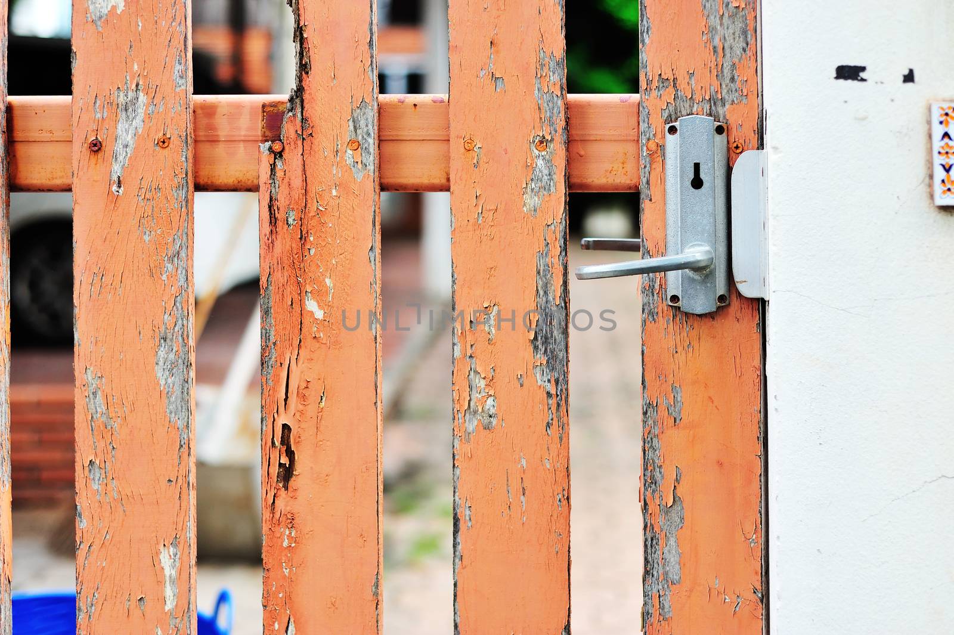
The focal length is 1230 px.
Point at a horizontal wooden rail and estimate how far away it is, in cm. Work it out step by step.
Location: (400, 142)
Edges: (14, 142), (638, 142)
Apparent size = 638 − 14 = 624 px
True size ≈ 56.3 cm
Depth = focal length × true size / apparent size = 1230 × 56.3 / 624 = 111.0 cm
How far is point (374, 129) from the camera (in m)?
1.095
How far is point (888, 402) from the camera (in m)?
1.046
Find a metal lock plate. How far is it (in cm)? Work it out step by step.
Location: (696, 211)
Edges: (694, 116), (699, 313)
Apparent size = √((699 − 694)² + (313 − 116)²) = 197 px
True size ≈ 17.2 cm
Depth = focal length × true size / apparent size = 1230 × 17.2 / 197 = 107.4 cm
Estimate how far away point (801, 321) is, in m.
1.050
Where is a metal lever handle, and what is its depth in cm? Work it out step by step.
Location: (651, 265)
Edges: (576, 273), (715, 256)
Apparent size = √((715 − 576)² + (273 − 256)²) = 140 px
True size ≈ 11.9 cm
Depth = focal length × true size / apparent size = 1230 × 11.9 / 140 = 104.5 cm
